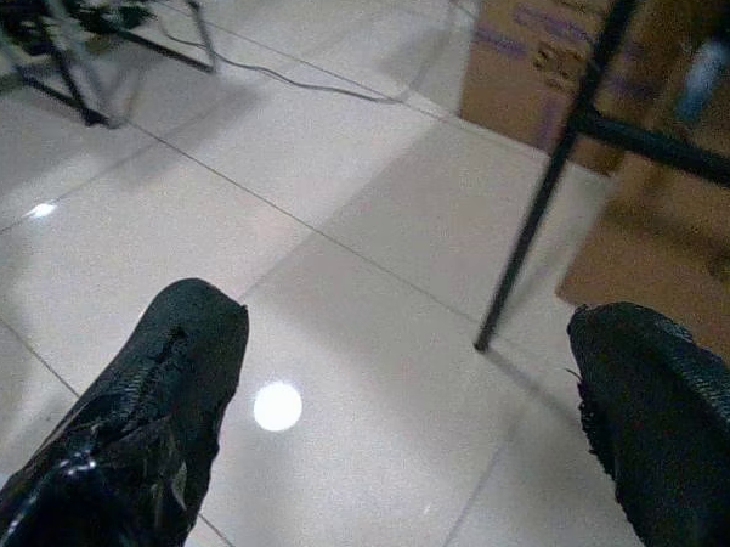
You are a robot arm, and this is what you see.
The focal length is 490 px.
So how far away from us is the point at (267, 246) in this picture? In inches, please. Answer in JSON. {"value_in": 41.4}
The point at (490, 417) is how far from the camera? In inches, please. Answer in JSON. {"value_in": 33.0}
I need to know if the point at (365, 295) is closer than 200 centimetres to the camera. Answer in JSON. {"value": true}
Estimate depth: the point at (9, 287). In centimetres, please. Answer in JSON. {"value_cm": 98.9}
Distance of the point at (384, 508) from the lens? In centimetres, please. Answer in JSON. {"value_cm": 74.5}
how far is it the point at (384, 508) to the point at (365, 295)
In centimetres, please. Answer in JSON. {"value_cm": 38.7}
